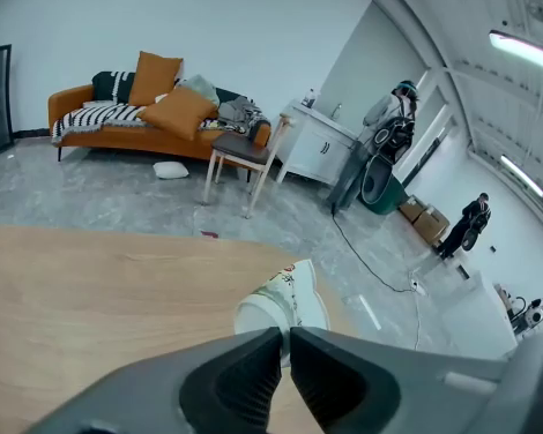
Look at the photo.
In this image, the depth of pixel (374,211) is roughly 2.6 meters.
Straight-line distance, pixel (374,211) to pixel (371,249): 1.3 meters.
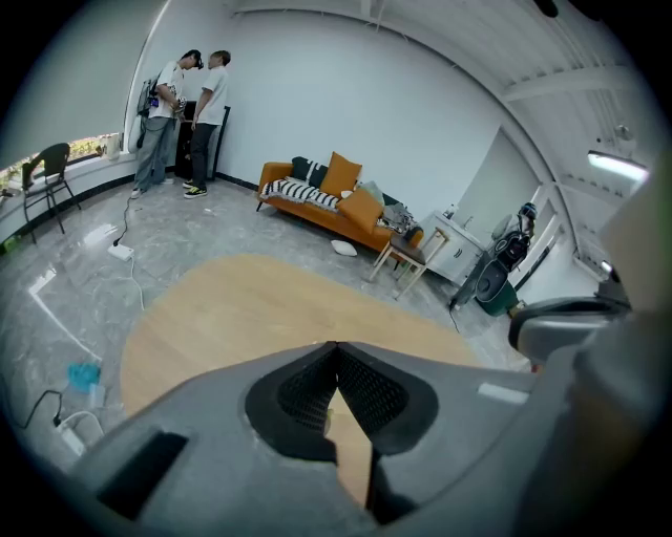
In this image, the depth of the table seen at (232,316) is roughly 0.3 meters.
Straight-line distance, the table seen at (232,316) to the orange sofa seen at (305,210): 1.3 meters.
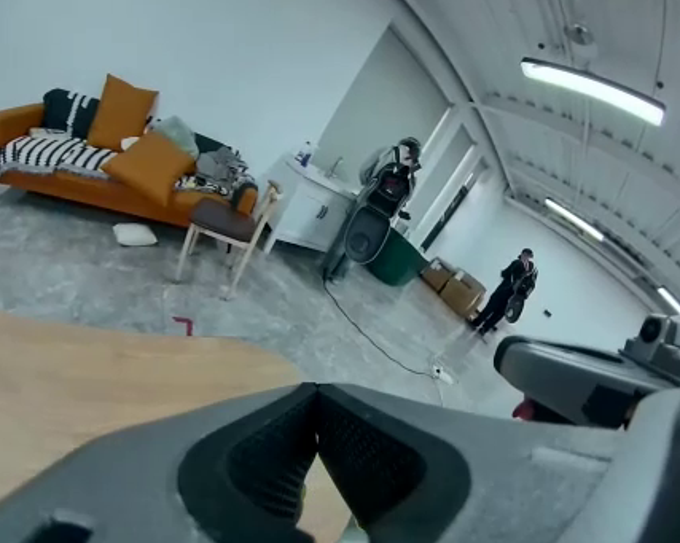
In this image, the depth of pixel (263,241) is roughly 2.2 meters.
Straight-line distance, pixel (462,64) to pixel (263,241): 3.0 meters.
